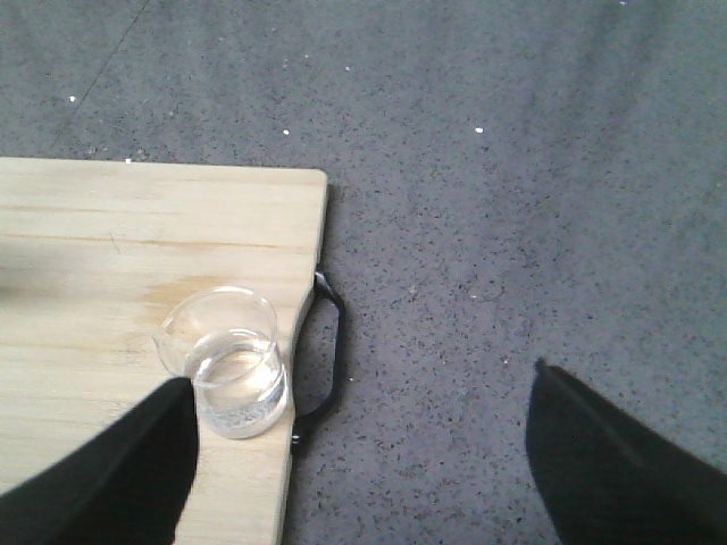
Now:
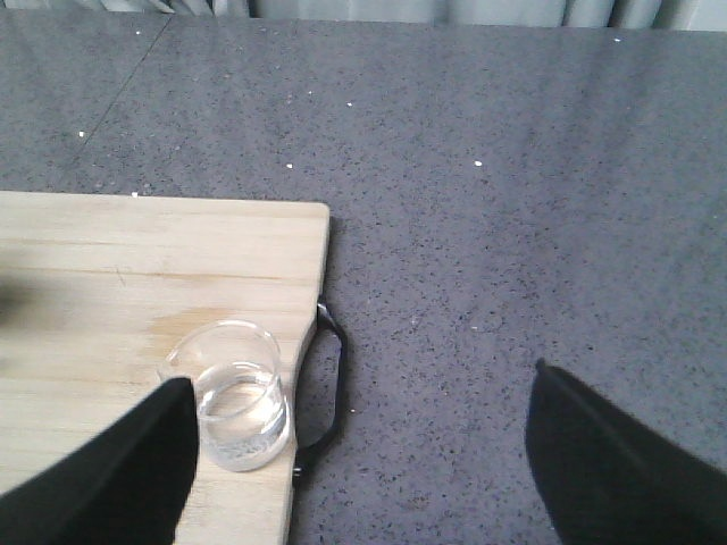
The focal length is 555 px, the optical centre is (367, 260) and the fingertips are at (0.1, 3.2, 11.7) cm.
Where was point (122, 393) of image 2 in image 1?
[118, 361]
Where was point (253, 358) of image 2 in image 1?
[250, 325]
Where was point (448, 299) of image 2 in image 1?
[447, 268]
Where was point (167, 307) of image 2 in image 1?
[162, 274]
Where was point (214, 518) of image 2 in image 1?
[212, 484]
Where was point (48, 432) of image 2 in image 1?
[45, 400]
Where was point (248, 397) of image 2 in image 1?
[245, 365]
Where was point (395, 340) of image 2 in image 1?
[394, 309]
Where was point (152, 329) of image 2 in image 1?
[148, 297]
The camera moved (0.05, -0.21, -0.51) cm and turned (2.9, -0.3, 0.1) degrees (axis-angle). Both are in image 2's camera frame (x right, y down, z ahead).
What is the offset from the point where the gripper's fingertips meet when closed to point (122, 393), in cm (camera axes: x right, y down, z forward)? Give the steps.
In image 1: (118, 361)
Lens distortion: small
Corrected for the turn = (118, 361) rotated by (-2.9, 0.3, -0.1) degrees = (119, 390)
Parallax in x = 119 - 122 = -3 px, too small to triangulate
Estimated depth ≈ 29.5 cm
Right of the camera = (x - centre x) × depth / focal length = (122 - 367) × 29.5 / 555 = -13.0 cm
Down from the camera = (y - centre y) × depth / focal length = (393 - 260) × 29.5 / 555 = 7.1 cm
Offset = (right, down, depth) - fingertips = (-13.0, 7.1, 29.5) - (0.1, 3.2, 11.7) = (-13.1, 3.9, 17.8) cm
Would closing now pinch that exact spot? no
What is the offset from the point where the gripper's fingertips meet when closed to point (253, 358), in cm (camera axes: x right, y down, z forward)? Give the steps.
In image 1: (250, 325)
Lens distortion: small
Corrected for the turn = (250, 325) rotated by (-2.9, 0.3, -0.1) degrees = (252, 354)
Parallax in y = 354 - 358 = -4 px, too small to triangulate
Estimated depth ≈ 27.6 cm
Right of the camera = (x - centre x) × depth / focal length = (253 - 367) × 27.6 / 555 = -5.7 cm
Down from the camera = (y - centre y) × depth / focal length = (358 - 260) × 27.6 / 555 = 4.9 cm
Offset = (right, down, depth) - fingertips = (-5.7, 4.9, 27.6) - (0.1, 3.2, 11.7) = (-5.8, 1.7, 15.9) cm
Would closing now pinch that exact spot? no
